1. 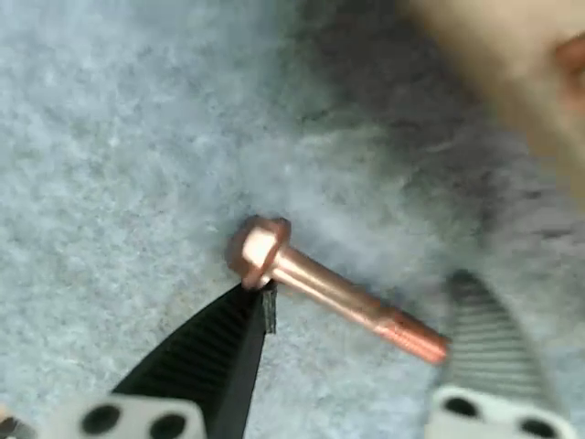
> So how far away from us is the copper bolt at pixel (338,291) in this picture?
Approx. 0.112 m.
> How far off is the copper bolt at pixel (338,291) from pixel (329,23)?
Approx. 0.066 m.
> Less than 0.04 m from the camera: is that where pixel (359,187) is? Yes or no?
No.
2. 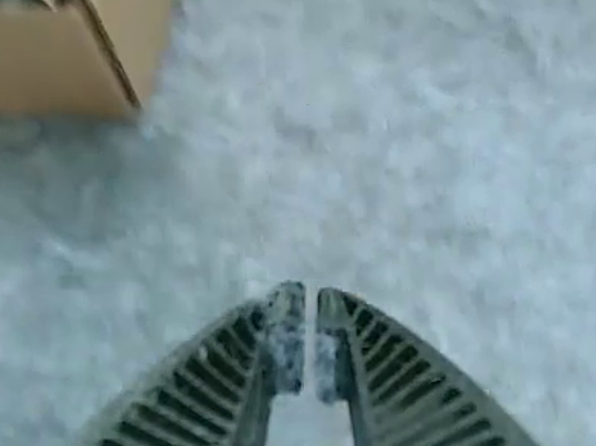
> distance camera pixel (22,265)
Approx. 0.198 m.
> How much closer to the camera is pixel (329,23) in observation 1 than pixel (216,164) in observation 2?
0.122 m.
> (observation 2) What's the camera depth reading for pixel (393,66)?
Approx. 0.218 m.
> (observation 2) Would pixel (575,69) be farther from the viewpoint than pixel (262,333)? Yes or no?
Yes.
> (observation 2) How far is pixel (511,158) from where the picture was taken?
Approx. 0.198 m.
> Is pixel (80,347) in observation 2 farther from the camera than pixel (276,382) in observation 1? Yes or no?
Yes.
